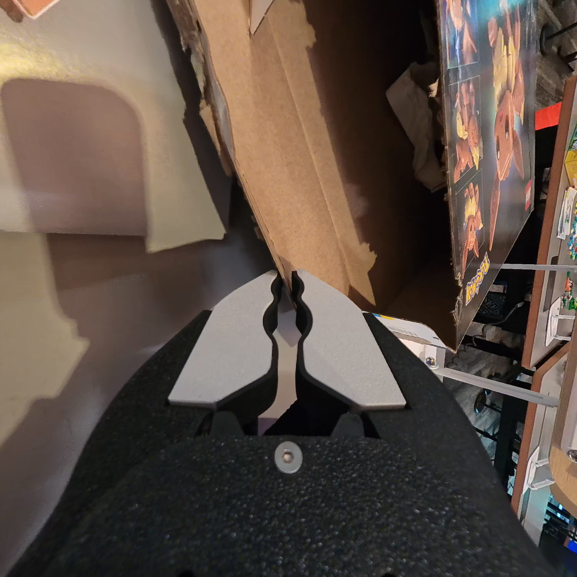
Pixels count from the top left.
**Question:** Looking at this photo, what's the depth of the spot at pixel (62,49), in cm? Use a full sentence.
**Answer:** Seen from the camera, the spot at pixel (62,49) lies at a depth of 12.7 cm.

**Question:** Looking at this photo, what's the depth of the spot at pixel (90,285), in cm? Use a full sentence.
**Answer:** Seen from the camera, the spot at pixel (90,285) lies at a depth of 14.9 cm.

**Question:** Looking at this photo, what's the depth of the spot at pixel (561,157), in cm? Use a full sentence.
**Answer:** Seen from the camera, the spot at pixel (561,157) lies at a depth of 96.4 cm.

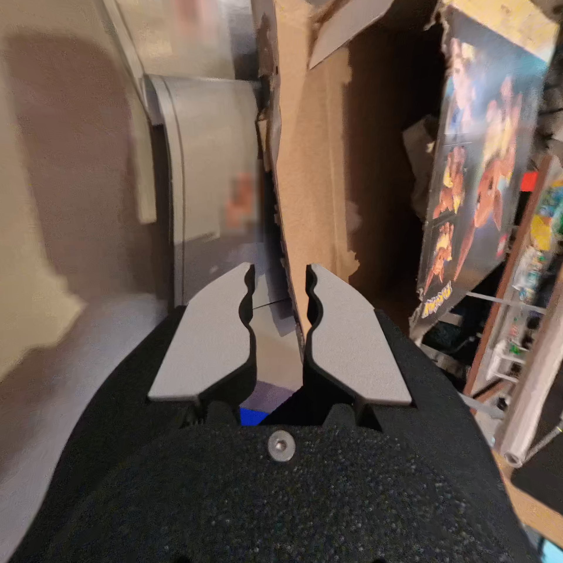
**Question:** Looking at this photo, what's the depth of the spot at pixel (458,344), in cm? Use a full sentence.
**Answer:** Seen from the camera, the spot at pixel (458,344) lies at a depth of 137.4 cm.

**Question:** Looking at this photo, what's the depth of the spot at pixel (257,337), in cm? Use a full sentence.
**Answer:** Seen from the camera, the spot at pixel (257,337) lies at a depth of 23.3 cm.

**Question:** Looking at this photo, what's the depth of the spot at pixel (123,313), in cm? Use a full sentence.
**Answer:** Seen from the camera, the spot at pixel (123,313) lies at a depth of 16.3 cm.

